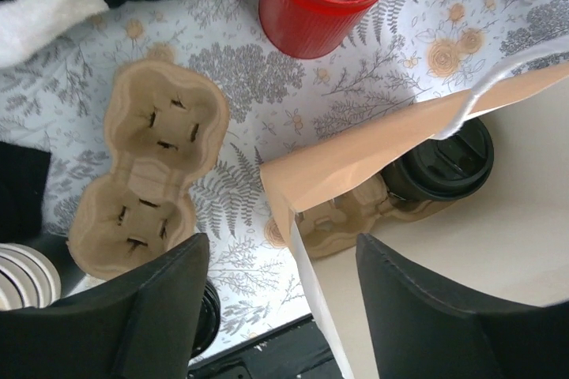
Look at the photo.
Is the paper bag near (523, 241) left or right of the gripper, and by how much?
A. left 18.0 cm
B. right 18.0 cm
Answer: B
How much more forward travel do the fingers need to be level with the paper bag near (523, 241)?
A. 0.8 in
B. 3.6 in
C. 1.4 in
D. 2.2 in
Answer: D
